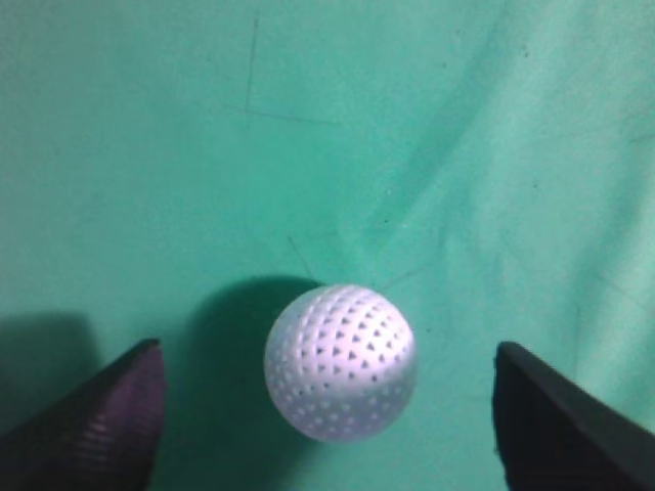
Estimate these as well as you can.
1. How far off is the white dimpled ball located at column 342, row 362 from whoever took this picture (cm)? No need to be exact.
I'd say 12cm.
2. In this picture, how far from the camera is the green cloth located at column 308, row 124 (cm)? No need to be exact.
15cm or so.
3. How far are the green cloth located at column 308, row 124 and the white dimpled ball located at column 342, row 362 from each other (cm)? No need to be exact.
They're about 7cm apart.
